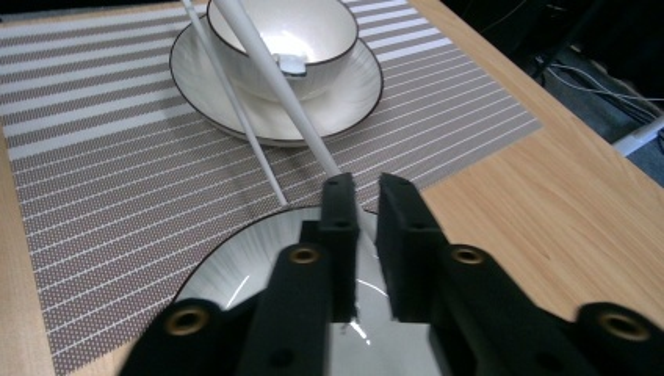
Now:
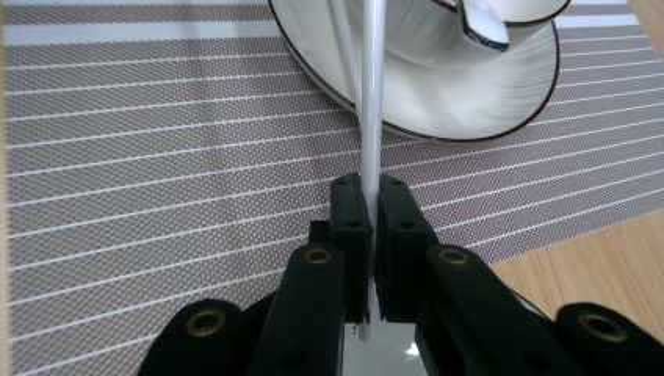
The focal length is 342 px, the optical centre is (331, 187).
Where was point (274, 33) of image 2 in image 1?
[191, 110]
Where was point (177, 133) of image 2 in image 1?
[137, 186]
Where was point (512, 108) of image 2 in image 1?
[361, 112]
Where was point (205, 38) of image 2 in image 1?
[145, 124]
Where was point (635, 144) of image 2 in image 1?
[467, 116]
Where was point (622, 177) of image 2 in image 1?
[463, 138]
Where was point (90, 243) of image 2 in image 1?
[89, 265]
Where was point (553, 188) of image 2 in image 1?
[413, 157]
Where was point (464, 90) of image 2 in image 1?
[330, 111]
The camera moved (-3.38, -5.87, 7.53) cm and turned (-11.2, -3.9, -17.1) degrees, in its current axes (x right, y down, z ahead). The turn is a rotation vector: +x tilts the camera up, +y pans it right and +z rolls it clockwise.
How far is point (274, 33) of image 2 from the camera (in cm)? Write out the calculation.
Same point in image 1: (191, 110)
Lens distortion: small
Corrected for the turn = (191, 110) rotated by (11.2, 3.9, 17.1) degrees = (248, 2)
Shift in y = 2 − 33 = -31 px
Pixels from centre = 2 − 187 = -185 px
Depth = (focal length × move down − pixels from centre × move ahead) ÷ shift = (342 × (-5.87) − (-185) × 7.53) ÷ (-31) = (-2007.54 − (-1393.05)) ÷ (-31) = -614.49 ÷ (-31) = 19.8 cm
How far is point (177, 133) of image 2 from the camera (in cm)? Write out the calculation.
Same point in image 1: (137, 186)
Lens distortion: small
Corrected for the turn = (137, 186) rotated by (11.2, 3.9, 17.1) degrees = (179, 66)
Shift in y = 66 − 133 = -67 px
Pixels from centre = 66 − 187 = -121 px
Depth = (focal length × move down − pixels from centre × move ahead) ÷ shift = (342 × (-5.87) − (-121) × 7.53) ÷ (-67) = (-2007.54 − (-911.13)) ÷ (-67) = -1096.41 ÷ (-67) = 16.4 cm
